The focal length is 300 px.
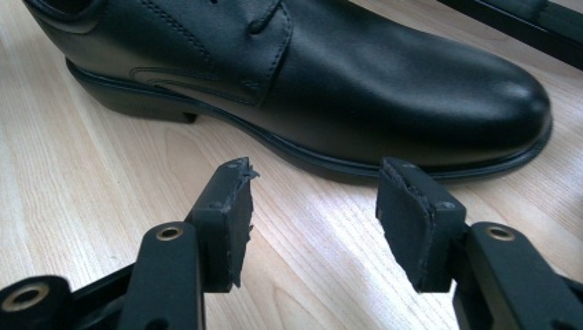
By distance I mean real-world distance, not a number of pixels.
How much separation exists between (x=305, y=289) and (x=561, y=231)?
12.9cm

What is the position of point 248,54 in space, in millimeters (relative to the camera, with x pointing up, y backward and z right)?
(52, -140, -20)

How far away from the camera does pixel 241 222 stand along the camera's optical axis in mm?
81

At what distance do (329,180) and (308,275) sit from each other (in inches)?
2.11

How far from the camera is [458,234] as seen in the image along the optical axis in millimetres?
70

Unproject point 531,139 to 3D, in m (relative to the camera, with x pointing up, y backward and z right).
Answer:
(0.012, -0.139, 0.113)

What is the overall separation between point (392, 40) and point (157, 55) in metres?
0.116

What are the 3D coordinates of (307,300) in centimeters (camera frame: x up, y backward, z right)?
(-6.6, -14.6, 0.8)

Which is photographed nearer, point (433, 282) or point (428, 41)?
point (433, 282)

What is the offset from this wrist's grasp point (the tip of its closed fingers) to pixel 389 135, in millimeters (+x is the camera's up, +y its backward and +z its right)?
(19, -15, 34)

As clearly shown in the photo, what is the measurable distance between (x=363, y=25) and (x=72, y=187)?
0.201 metres

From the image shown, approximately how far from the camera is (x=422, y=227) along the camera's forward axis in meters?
0.073

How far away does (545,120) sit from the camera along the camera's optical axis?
13.1 cm

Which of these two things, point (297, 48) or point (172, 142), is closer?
point (297, 48)

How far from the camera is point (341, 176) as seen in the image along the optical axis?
169 mm

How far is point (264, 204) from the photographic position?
172mm

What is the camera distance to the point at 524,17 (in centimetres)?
19.9

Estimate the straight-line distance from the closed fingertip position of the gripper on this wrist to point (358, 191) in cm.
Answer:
6.3

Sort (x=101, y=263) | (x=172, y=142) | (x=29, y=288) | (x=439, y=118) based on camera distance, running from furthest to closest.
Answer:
(x=172, y=142) → (x=101, y=263) → (x=439, y=118) → (x=29, y=288)

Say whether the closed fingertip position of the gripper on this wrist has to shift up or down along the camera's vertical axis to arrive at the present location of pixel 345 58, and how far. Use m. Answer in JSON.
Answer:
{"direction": "up", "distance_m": 0.051}

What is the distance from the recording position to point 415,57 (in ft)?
0.431

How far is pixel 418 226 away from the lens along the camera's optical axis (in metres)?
0.074

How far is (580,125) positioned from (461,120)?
10.9 centimetres

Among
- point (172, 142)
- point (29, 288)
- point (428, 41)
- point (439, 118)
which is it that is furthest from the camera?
point (172, 142)

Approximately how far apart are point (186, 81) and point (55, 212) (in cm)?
12.1

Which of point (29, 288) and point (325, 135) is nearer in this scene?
point (29, 288)

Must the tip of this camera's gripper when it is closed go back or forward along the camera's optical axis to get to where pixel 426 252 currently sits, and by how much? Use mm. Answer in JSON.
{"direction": "back", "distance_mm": 40}
